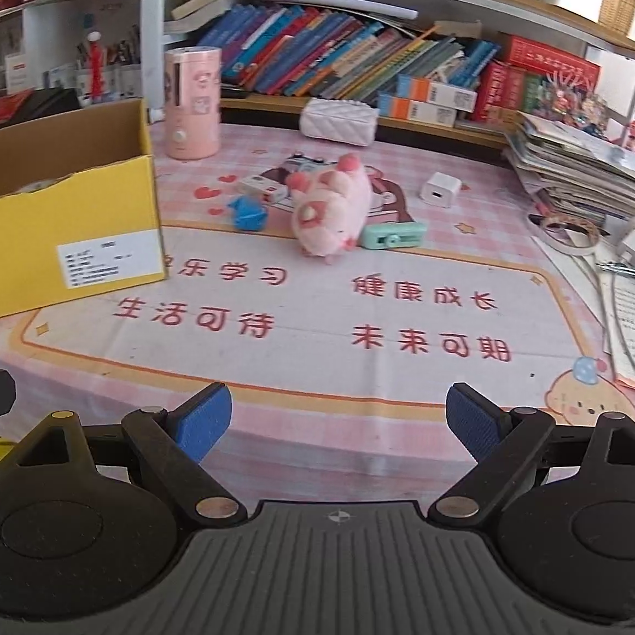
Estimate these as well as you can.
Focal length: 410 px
Input: Looking at a transparency of this image from its reverse side, is the yellow cardboard box at (40, 251) to the left or right?
[1] right [2] left
Output: [1]
Input: If the image were rotated by 180 degrees, would the small blue toy at (247, 213) lie to the right or left of the white charger cube at (440, 190)?
[1] left [2] right
Output: [2]
Input: Imagine a barrier running down the left edge of the frame. Which would be nearer to it sideways, the small blue toy at (247, 213) or the white charger cube at (440, 190)?
[1] the small blue toy [2] the white charger cube
Output: [1]
Input: If the white quilted pouch at (339, 120) and the pink cylinder at (191, 103) were swept rightward together in the camera's view, which of the white quilted pouch at (339, 120) or the pink cylinder at (191, 103) would be at the back, liable to be bumped from behind?
[1] the pink cylinder [2] the white quilted pouch
Output: [1]
Input: Reading the photo right to left like a line of Arabic text, do you come to the pink cylinder at (191, 103) before or after the photo's centre?
[1] before [2] after
Output: [2]
Input: False or true: the small blue toy at (247, 213) is not smaller than the pink cylinder at (191, 103) in real life?
[1] false [2] true
Output: [1]
